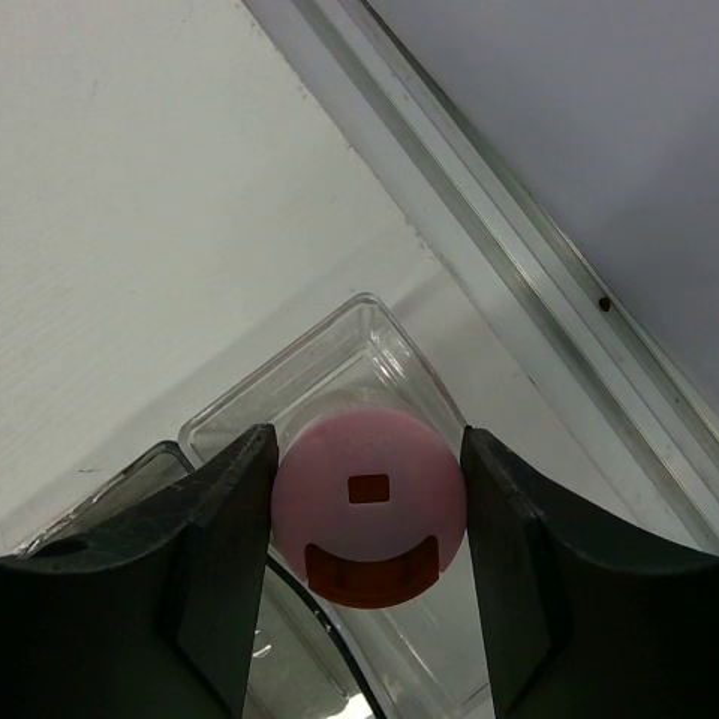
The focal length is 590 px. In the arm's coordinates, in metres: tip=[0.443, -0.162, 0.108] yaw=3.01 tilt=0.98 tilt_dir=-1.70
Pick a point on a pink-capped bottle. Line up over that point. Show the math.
Pink-capped bottle: at (370, 502)
Going straight down, the gripper lands at: (367, 439)
Gap right in the image ≈ 0.001 m
Gap up in the image ≈ -0.013 m
Image right, in the arm's axes = (cos(yaw), sin(yaw)) = (cos(3.01), sin(3.01)) = (-0.991, 0.131)
Image up, in the arm's axes = (-sin(yaw), cos(yaw)) = (-0.131, -0.991)
Move = gap right × image right + gap up × image up = 0.001 × (-0.991, 0.131) + (-0.013) × (-0.131, -0.991) = (0.001, 0.013) m
Target = tip + move = (0.443, -0.162) + (0.001, 0.013) = (0.444, -0.149) m
Distance to move = √(0.001² + 0.013²) = 0.013 m
Lined up before moving (within 0.02 m)? 0.013 < 0.02, so yes
